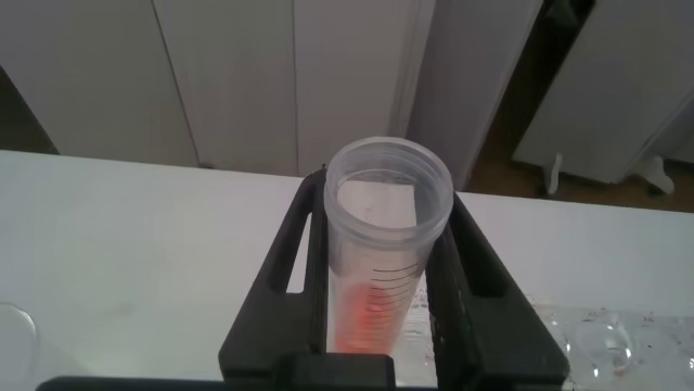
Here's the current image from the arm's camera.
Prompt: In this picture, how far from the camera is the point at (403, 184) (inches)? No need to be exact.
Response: ~5 in

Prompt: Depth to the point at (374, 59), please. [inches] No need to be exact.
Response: ~31 in

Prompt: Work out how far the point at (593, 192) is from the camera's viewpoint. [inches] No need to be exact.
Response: ~56 in

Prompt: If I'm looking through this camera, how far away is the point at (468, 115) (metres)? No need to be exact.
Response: ~0.98 m

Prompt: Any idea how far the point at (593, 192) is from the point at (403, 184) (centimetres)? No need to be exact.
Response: ~164 cm

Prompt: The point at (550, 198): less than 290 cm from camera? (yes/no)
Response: yes

